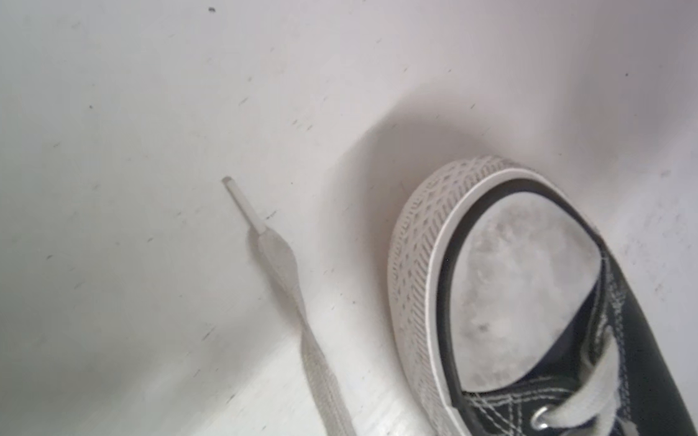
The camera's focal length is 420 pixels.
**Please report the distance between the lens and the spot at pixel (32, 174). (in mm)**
Close to 114 millimetres.

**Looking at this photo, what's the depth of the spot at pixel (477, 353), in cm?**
Roughly 11.6 centimetres.

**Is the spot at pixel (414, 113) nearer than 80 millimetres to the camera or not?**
no

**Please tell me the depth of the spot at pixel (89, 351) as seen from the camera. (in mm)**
115 millimetres.

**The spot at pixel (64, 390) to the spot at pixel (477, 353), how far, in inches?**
I get 4.6 inches.

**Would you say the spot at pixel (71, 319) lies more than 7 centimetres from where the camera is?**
yes

